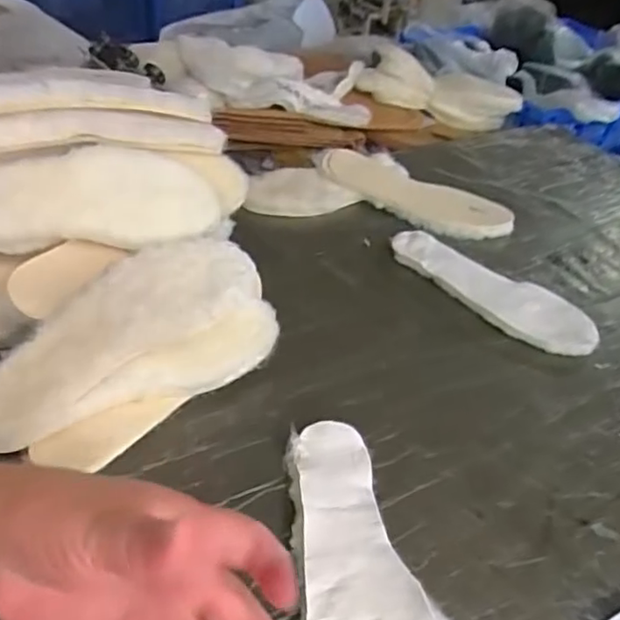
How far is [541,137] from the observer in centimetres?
111.9

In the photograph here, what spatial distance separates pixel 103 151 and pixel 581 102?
975 millimetres

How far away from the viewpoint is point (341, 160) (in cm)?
88.0

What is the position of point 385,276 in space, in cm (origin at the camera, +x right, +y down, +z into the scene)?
(9.7, -4.3, 77.7)

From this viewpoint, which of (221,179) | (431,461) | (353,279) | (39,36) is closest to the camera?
(431,461)

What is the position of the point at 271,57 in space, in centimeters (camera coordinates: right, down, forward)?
(-7.4, -47.8, 114.6)

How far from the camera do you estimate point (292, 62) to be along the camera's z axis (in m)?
1.156

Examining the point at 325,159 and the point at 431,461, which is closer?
the point at 431,461

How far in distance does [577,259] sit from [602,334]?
149 mm

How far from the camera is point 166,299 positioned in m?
0.557

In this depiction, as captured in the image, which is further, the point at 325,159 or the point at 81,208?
the point at 325,159

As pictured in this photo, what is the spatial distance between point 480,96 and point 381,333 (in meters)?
0.657

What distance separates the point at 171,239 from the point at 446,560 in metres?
0.385

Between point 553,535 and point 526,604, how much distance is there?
0.072 meters

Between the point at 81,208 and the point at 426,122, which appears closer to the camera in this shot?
the point at 81,208

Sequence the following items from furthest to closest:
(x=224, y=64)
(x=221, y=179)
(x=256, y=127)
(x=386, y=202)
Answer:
(x=224, y=64)
(x=256, y=127)
(x=386, y=202)
(x=221, y=179)

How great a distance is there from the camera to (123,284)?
557mm

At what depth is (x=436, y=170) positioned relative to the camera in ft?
3.260

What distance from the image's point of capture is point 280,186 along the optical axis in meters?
0.845

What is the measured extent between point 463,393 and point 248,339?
23.9 centimetres

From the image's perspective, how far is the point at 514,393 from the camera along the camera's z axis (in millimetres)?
648

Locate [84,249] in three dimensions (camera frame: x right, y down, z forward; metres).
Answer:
(-0.218, -0.059, 0.585)

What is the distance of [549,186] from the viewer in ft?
3.243
